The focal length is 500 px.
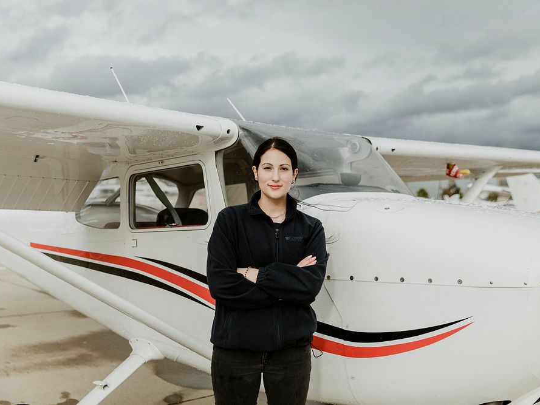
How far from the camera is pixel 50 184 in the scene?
14.7 feet

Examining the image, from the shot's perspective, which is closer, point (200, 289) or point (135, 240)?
point (200, 289)

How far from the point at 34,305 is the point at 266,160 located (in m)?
6.24

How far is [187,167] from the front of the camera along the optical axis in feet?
11.6

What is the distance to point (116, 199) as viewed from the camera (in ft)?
13.3

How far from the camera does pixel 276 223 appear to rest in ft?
7.03

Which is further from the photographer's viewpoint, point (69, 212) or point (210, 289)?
point (69, 212)

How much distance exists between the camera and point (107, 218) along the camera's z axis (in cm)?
408

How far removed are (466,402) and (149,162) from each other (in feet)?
8.51

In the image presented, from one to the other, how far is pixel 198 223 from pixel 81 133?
3.06 ft

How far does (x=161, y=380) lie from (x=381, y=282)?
9.10ft

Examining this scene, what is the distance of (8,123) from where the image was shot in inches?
112

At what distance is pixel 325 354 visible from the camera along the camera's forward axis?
2551 mm

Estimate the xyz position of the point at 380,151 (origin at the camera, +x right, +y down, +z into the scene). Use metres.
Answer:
(1.07, -0.49, 4.81)

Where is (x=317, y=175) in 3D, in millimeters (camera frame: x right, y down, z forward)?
(294, -167, 3041)

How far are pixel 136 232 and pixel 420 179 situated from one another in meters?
5.01

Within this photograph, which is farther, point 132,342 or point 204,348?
point 132,342

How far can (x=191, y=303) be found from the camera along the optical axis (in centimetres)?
319

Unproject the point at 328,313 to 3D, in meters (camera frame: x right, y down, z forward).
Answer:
(0.29, 0.56, 2.51)

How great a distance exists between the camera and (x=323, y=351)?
8.37ft

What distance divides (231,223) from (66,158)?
231 centimetres

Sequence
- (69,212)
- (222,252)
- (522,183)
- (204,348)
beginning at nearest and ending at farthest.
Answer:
(222,252)
(204,348)
(69,212)
(522,183)

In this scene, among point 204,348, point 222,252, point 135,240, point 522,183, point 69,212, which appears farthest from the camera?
point 522,183
